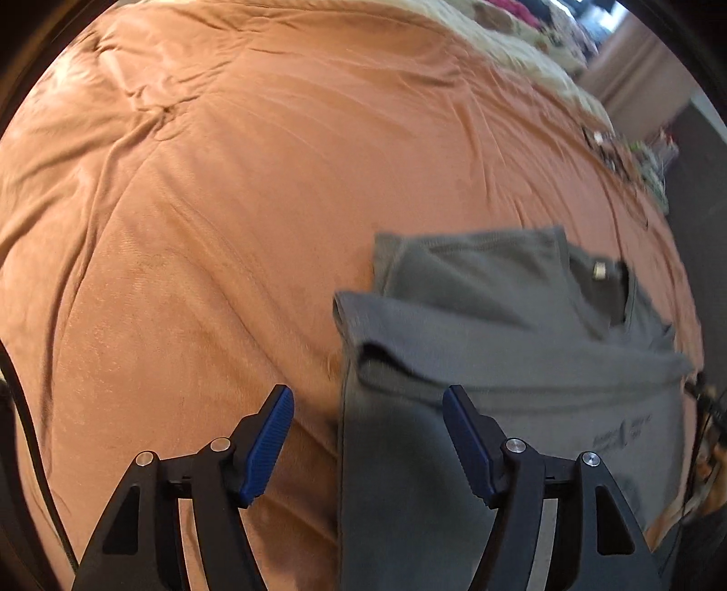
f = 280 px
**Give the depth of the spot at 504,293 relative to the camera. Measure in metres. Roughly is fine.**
about 0.19 m

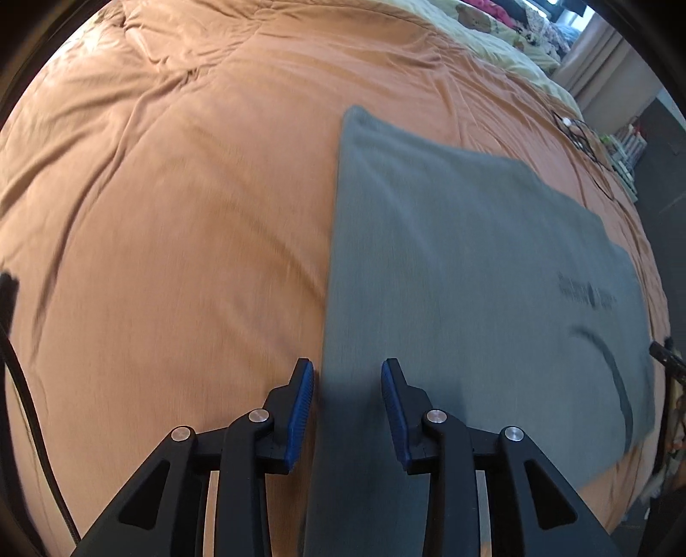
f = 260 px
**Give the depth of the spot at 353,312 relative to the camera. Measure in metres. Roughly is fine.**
about 0.14 m

